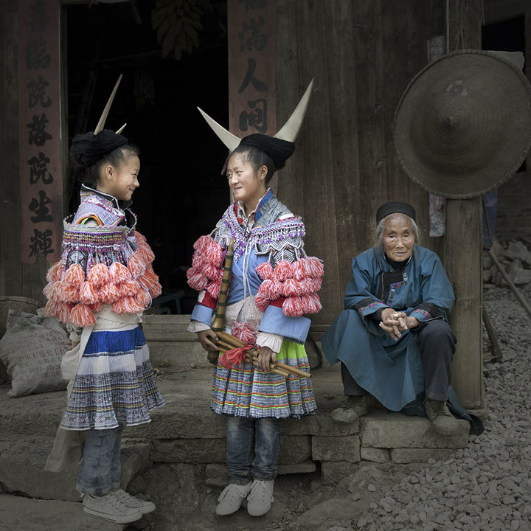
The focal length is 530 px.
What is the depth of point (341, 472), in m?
3.285
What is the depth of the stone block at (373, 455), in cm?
324.2
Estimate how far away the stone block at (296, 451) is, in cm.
330.7
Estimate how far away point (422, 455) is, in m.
3.195
